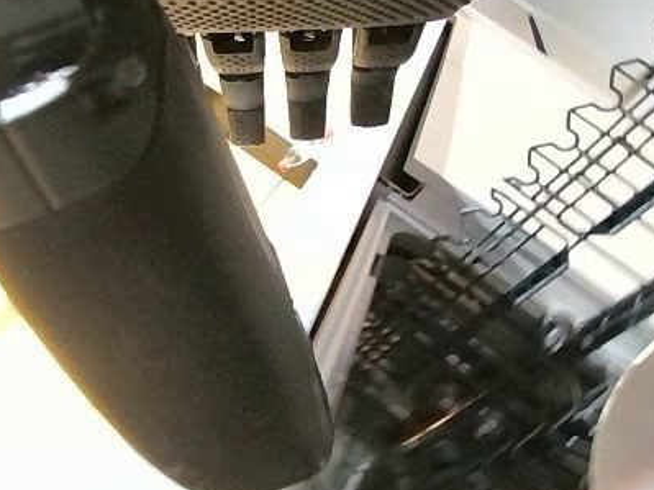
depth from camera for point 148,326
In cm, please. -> 6.1 centimetres
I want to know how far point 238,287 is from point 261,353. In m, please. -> 0.013 metres
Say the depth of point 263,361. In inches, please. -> 2.9 inches
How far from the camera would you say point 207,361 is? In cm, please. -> 6.8 centimetres
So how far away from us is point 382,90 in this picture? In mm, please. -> 160 millimetres
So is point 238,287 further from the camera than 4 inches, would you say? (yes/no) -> No
